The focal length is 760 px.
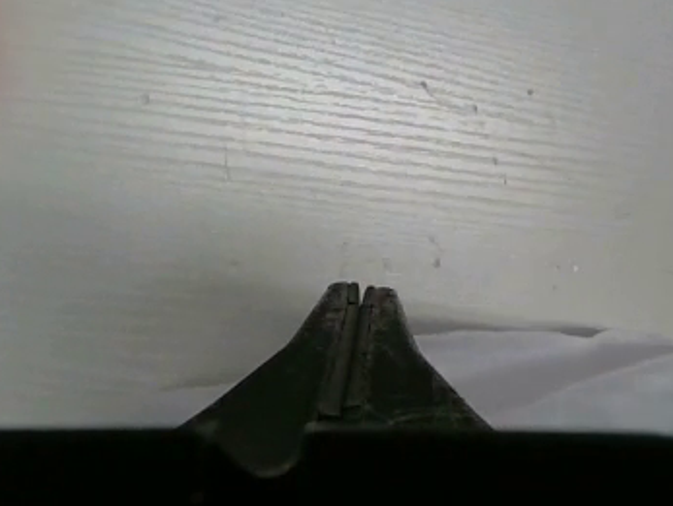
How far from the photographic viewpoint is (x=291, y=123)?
0.827ft

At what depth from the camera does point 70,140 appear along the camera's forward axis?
0.248 metres

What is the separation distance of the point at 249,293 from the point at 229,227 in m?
0.023

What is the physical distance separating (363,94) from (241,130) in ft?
0.139

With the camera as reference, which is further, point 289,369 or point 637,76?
point 637,76

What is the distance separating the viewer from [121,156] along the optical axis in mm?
249

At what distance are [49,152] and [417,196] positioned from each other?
0.120m

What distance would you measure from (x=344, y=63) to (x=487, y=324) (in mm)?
102

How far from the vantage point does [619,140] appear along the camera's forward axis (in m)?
0.261

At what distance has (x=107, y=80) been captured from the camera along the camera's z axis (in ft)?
0.810

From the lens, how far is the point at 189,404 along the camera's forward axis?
258mm

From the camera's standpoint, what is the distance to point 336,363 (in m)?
0.103

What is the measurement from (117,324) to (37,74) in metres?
0.084

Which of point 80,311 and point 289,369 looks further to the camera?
point 80,311

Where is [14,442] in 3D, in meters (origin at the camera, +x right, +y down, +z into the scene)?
(-0.015, 0.009, 0.036)

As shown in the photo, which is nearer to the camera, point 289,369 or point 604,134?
point 289,369

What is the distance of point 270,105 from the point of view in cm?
25.1

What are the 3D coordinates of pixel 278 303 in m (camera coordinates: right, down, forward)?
(-0.019, 0.017, 0.257)

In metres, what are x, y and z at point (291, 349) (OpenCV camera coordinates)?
(-0.006, 0.014, 0.109)

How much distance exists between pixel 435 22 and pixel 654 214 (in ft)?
0.339

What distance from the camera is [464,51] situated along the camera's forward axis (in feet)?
0.834
